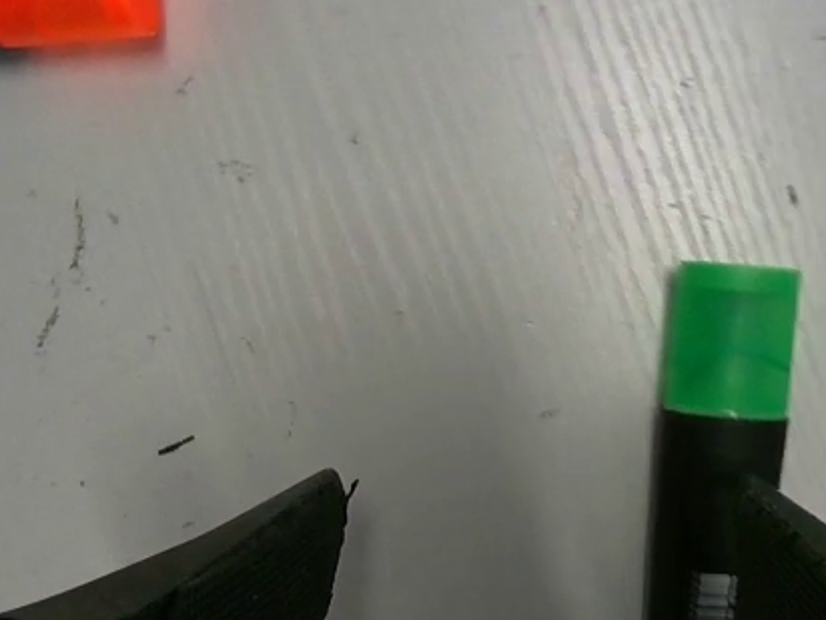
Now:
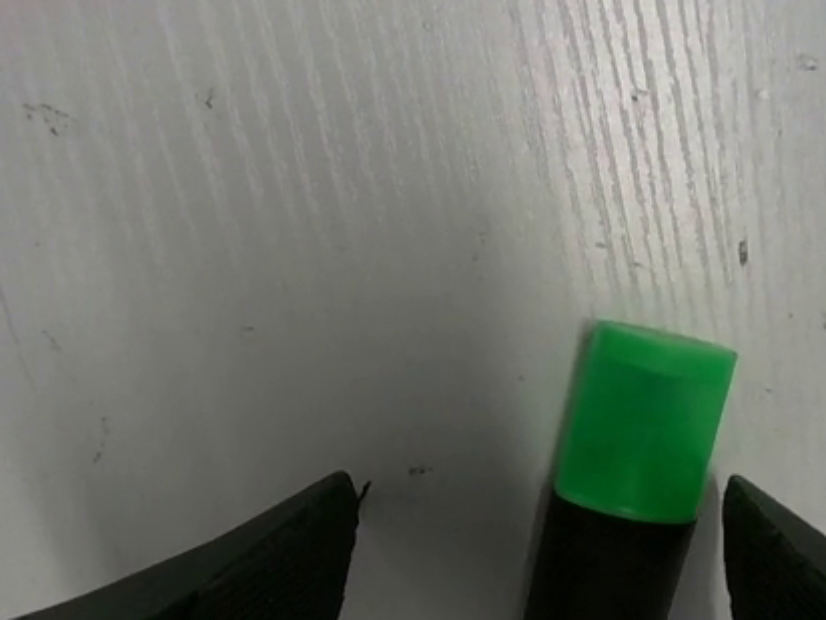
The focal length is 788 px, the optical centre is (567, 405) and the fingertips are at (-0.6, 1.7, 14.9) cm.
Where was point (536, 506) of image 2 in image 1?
[651, 431]
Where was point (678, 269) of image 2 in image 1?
[741, 216]
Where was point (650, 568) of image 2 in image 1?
[760, 457]
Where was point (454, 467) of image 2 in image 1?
[578, 405]
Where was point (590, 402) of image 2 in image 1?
[685, 328]
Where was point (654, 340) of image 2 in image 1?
[730, 267]
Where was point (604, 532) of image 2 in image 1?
[715, 430]
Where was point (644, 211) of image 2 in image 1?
[705, 173]
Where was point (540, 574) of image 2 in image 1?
[664, 481]
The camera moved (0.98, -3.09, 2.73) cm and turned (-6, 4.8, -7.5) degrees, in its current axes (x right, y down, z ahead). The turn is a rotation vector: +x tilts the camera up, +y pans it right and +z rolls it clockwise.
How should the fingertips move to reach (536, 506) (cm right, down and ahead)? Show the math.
In image 1: (651, 431)
Lens distortion: small
Without the rotation = (651, 431) rotated by (6, -4.8, 7.5) degrees = (586, 355)
Disparity in y = 355 - 506 = -151 px
Pixels from centre = 355 - 405 = -50 px
Depth = (focal length * move down - pixels from centre * move ahead) / disparity = (788 * (-3.09) - (-50) * 2.73) / (-151) = (-2434.92 - (-136.5)) / (-151) = -2298.42 / (-151) = 15.2 cm
Right of the camera = (x - centre x) * depth / focal length = (536 - 567) * 15.2 / 788 = -0.6 cm
Down from the camera = (y - centre y) * depth / focal length = (506 - 405) * 15.2 / 788 = 1.9 cm
From the fingertips = (right, down, depth) - fingertips = (-0.6, 1.9, 15.2) - (-0.6, 1.7, 14.9) = (0.0, 0.2, 0.3) cm
Between the fingers? yes
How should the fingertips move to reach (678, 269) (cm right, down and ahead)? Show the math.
In image 1: (741, 216)
Lens distortion: small
Without the rotation = (741, 216) rotated by (6, -4.8, 7.5) degrees = (706, 151)
Disparity in y = 151 - 269 = -118 px
Pixels from centre = 151 - 405 = -254 px
Depth = (focal length * move down - pixels from centre * move ahead) / disparity = (788 * (-3.09) - (-254) * 2.73) / (-118) = (-2434.92 - (-693.42)) / (-118) = -1741.5 / (-118) = 14.8 cm
Right of the camera = (x - centre x) * depth / focal length = (678 - 567) * 14.8 / 788 = 2.1 cm
Down from the camera = (y - centre y) * depth / focal length = (269 - 405) * 14.8 / 788 = -2.6 cm
From the fingertips = (right, down, depth) - fingertips = (2.1, -2.6, 14.8) - (-0.6, 1.7, 14.9) = (2.7, -4.3, -0.1) cm
Between the fingers? no
